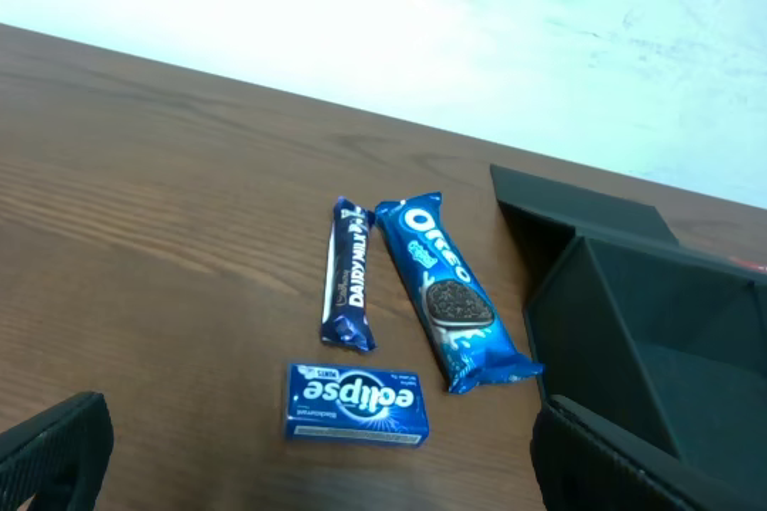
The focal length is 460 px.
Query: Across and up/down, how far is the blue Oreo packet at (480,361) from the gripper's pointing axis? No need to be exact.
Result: right 10 centimeters / down 10 centimeters
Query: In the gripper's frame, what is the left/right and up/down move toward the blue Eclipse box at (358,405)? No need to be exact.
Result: right 2 centimeters / down 11 centimeters
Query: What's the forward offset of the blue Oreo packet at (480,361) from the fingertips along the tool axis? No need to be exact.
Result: 14 centimeters
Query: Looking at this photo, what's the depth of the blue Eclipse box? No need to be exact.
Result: 25 centimeters
